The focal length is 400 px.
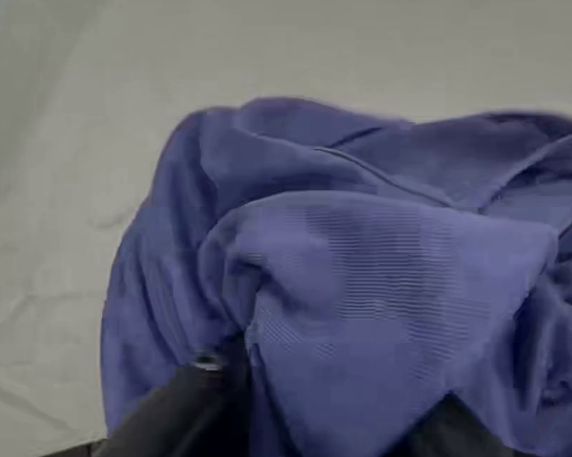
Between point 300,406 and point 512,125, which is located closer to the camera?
point 300,406

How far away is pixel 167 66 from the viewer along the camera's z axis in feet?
0.778

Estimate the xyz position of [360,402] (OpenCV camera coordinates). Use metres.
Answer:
(0.015, 0.037, 0.080)

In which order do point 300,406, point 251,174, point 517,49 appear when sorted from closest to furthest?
point 300,406 → point 251,174 → point 517,49

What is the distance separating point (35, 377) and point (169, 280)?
0.131m

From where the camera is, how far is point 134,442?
0.221 ft

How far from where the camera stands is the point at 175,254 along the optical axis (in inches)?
4.88

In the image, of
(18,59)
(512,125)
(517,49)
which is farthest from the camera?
(18,59)

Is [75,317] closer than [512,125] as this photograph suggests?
No

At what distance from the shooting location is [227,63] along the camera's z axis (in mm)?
234

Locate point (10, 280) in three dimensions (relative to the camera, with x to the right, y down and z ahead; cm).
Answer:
(-15.7, 3.6, 19.9)

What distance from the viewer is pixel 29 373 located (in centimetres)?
18.2

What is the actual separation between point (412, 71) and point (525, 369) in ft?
0.584

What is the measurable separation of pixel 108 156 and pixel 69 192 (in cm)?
3.2

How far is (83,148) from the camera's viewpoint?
0.222 metres

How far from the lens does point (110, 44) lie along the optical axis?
0.817ft

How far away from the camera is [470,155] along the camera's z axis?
0.133 meters

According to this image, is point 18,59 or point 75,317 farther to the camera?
point 18,59

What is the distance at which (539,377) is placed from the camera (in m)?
0.118

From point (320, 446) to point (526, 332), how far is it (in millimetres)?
88

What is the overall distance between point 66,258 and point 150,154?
7.5 centimetres

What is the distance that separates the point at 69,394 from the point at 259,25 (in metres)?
0.247

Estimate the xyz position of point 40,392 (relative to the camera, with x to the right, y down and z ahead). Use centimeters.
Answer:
(-12.8, 9.0, 17.9)
